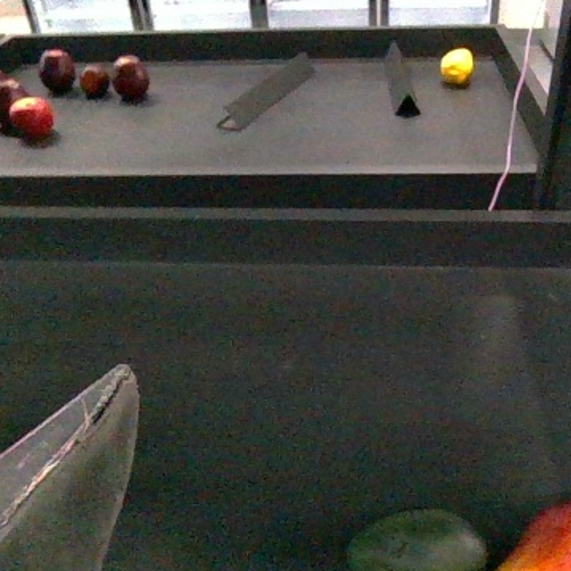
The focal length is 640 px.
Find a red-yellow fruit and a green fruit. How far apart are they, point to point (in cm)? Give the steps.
Red-yellow fruit: pixel (563, 559), depth ~ 42.8 cm
Green fruit: pixel (417, 551), depth ~ 44.1 cm
Difference in the image plane ~ 9.8 cm
Depth difference = 44.1 - 42.8 = 1.3 cm
Straight-line distance = sqrt(difference in the image plane**2 + depth difference**2) = sqrt(9.8**2 + 1.3**2) = 9.9 cm
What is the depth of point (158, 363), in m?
0.672
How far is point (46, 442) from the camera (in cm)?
7.9
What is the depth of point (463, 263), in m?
0.804
